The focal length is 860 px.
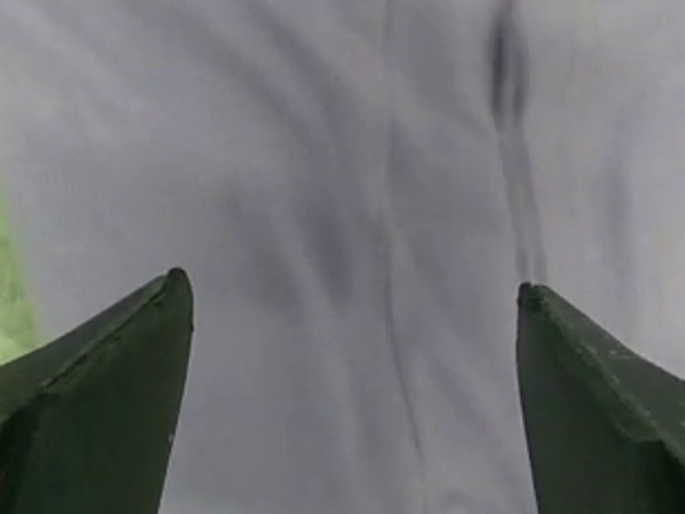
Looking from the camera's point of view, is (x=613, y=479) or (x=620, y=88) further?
(x=620, y=88)

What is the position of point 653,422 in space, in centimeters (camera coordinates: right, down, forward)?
(3.1, 1.6, 8.5)

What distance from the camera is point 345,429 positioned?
0.799 ft

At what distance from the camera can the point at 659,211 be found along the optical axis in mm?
254

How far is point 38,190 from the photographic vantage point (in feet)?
0.672

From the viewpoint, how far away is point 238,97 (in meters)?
0.212

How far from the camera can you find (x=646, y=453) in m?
0.078

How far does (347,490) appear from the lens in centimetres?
24.9

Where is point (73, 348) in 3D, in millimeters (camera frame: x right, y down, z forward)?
(-34, 11, 110)

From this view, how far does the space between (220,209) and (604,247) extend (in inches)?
4.48

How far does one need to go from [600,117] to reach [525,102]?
0.080ft

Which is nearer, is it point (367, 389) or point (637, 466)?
point (637, 466)

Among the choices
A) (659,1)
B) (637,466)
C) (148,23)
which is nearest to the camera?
(637,466)

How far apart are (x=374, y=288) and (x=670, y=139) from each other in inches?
3.91

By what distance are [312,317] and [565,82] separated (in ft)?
0.312

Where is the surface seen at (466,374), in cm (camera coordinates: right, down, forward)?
(3.6, 3.4, 25.0)

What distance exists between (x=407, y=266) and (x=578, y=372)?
134 millimetres

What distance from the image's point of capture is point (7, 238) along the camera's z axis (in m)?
0.206

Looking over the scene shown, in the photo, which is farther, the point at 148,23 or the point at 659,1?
the point at 659,1

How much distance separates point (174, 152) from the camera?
21.1cm

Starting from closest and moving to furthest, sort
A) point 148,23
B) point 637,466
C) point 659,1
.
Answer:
point 637,466, point 148,23, point 659,1

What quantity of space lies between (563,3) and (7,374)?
180 millimetres

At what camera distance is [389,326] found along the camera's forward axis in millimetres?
239
